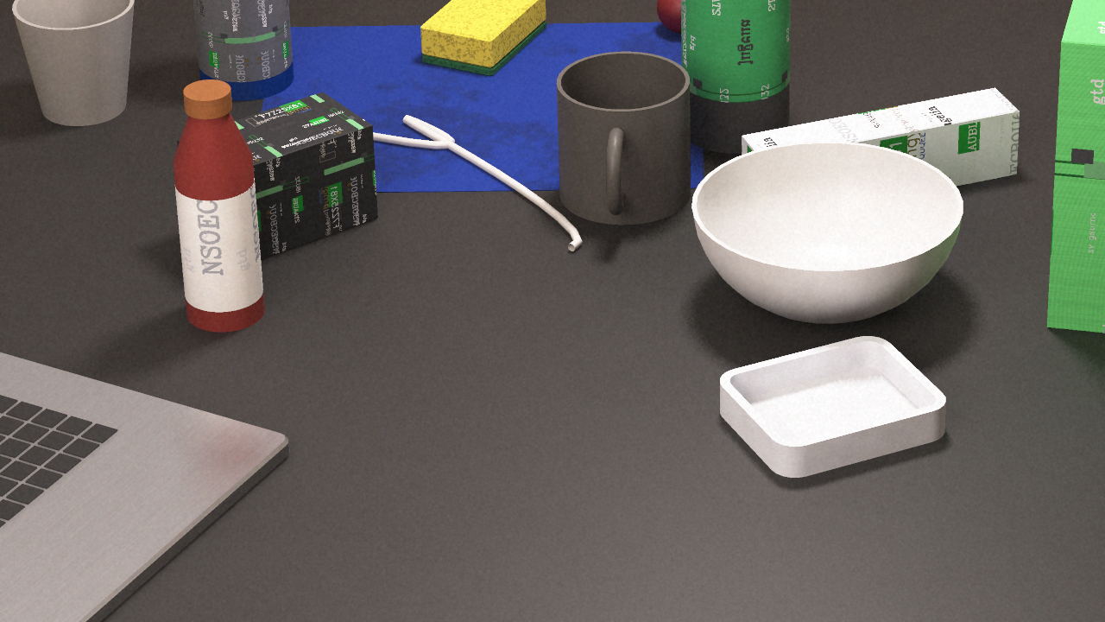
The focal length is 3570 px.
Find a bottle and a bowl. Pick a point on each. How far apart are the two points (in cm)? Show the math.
Bottle: pixel (217, 213), depth: about 227.0 cm
Bowl: pixel (827, 227), depth: about 237.9 cm
Gap across the image: about 39.6 cm
Depth gap = 237.9 - 227.0 = 10.9 cm
Distance = sqrt(gap across the image^2 + depth gap^2) = sqrt(39.6^2 + 10.9^2) = 41.1 cm
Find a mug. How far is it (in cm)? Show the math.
Location: (624, 137)
Edge pixels: (558, 139), (689, 137)
Size in the image = sqrt((689 - 558)^2 + (139 - 137)^2) = 131 px
Real size: about 8.9 cm
Depth = focal length * real size / size in the image = 3570 * 8.9 / 131 = 242.5 cm
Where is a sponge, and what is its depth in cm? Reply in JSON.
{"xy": [481, 33], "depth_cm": 261.4}
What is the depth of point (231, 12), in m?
2.562
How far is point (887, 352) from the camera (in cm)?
222.9
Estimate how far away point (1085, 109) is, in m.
2.206
